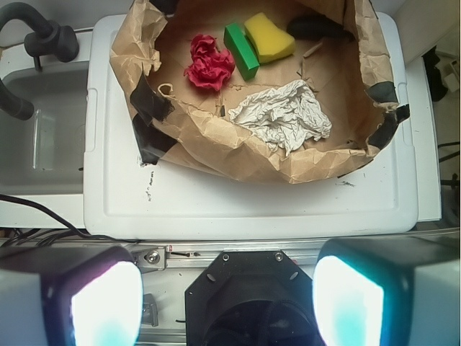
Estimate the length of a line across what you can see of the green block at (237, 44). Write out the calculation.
True span ≈ 6.7 cm
Endpoints: (227, 25), (254, 76)
Span in pixels = √((254 − 227)² + (76 − 25)²) = 58 px
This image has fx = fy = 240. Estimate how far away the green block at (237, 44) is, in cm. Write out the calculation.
Distance from the camera = focal length × true span ÷ span in pixels = 240 × 6.7 ÷ 58 = 27.7 cm
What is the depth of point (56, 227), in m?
0.29
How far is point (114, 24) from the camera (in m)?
0.30
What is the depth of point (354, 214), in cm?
27.6
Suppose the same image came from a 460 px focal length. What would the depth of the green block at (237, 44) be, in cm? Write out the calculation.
Distance from the camera = focal length × true span ÷ span in pixels = 460 × 6.7 ÷ 58 = 53.1 cm
